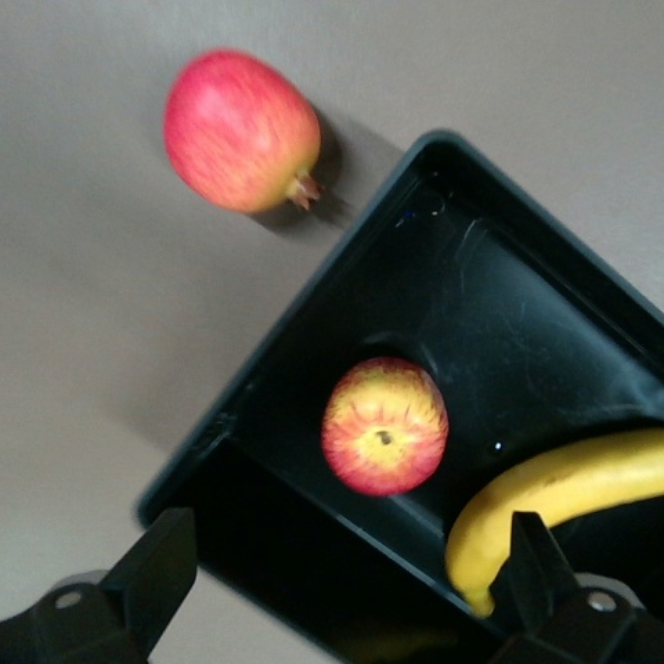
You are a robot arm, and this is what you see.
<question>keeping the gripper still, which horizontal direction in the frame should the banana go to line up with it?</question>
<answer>left</answer>
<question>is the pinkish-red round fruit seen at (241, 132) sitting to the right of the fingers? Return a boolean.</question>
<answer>false</answer>
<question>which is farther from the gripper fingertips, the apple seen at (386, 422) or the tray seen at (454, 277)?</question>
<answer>the tray</answer>
